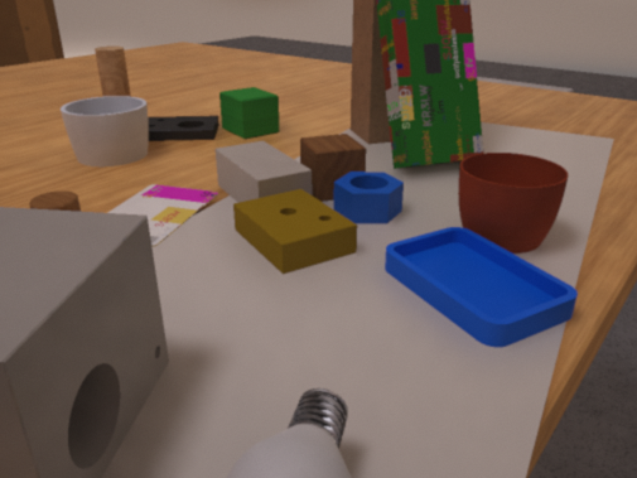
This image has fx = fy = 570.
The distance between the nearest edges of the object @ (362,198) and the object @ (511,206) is 4 cm.
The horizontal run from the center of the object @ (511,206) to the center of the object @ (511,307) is 7 cm.
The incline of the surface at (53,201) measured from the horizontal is 2°.
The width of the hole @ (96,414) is 3 cm.
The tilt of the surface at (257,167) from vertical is 90°.
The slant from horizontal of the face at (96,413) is 46°.
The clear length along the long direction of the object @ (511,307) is 8 cm.
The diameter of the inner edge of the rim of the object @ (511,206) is 6 cm.
